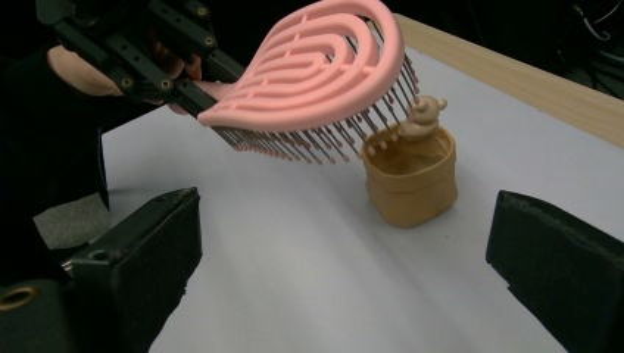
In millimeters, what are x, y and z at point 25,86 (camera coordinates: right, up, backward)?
(-235, 74, -261)

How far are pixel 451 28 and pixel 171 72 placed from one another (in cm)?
146.1

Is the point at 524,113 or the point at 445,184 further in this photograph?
the point at 524,113

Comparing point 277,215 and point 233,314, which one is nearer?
point 233,314

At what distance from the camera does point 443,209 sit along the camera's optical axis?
297mm

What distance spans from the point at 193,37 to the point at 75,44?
67mm

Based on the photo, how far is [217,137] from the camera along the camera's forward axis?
1.543 feet

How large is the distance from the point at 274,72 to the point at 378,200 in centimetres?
17.6

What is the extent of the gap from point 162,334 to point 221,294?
61 millimetres

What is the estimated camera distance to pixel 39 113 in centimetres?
27.1

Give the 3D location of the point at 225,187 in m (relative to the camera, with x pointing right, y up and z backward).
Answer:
(-0.106, -0.014, -0.398)

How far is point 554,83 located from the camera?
413mm

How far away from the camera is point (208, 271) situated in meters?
0.325

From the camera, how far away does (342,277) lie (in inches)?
11.35

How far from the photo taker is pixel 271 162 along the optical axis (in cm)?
40.8

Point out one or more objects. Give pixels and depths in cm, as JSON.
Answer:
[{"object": "small bear", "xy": [423, 116], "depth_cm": 26.6}, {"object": "little tan cup", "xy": [411, 180], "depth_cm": 25.1}]

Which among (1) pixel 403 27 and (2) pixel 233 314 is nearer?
(2) pixel 233 314

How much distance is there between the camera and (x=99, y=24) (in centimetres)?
19.2
